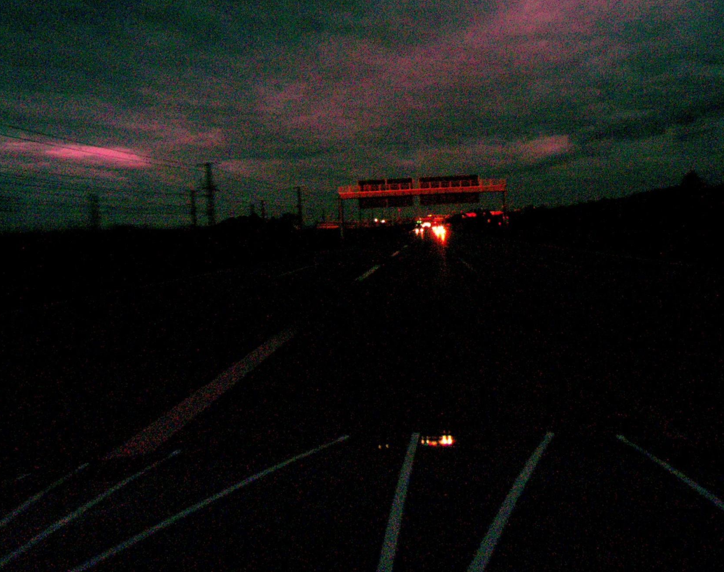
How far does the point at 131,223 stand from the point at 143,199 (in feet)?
111

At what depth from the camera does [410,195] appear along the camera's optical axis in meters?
58.8

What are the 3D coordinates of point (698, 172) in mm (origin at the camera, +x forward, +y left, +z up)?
(61115, -59981, 19495)

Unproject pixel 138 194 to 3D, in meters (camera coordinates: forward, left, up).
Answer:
(45.31, 23.31, 9.91)

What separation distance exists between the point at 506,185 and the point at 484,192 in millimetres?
3316

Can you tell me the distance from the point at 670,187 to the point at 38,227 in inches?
3560

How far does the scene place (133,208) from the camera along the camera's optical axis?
58.0m

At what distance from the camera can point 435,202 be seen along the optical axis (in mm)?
58441

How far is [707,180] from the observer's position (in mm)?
49632

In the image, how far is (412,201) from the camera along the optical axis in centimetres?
5574

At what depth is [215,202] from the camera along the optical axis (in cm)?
6038

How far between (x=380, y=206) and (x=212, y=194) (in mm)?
24326

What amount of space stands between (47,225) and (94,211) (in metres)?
46.9

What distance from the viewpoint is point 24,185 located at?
33530 mm

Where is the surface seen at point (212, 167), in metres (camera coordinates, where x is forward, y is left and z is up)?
(59.79, 21.19, 17.18)

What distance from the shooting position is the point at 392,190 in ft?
190

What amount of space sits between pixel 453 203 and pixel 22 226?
48.9 metres

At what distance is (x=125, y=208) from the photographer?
5807 centimetres
